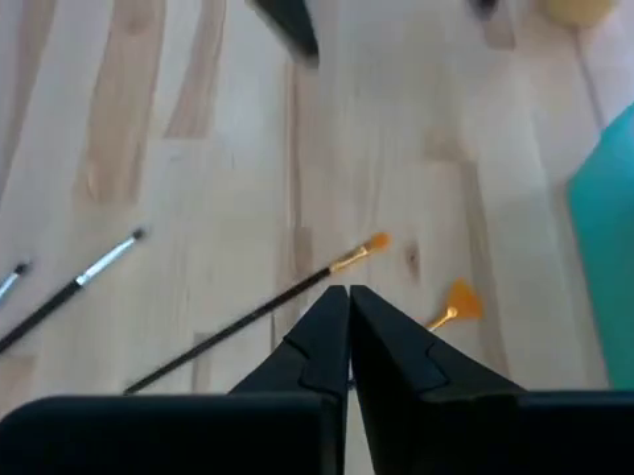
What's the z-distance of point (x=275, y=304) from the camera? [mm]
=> about 248 millimeters
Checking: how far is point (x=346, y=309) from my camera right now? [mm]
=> about 90 millimeters
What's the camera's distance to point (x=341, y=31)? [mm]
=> about 321 millimeters
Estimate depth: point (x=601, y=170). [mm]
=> about 239 millimeters
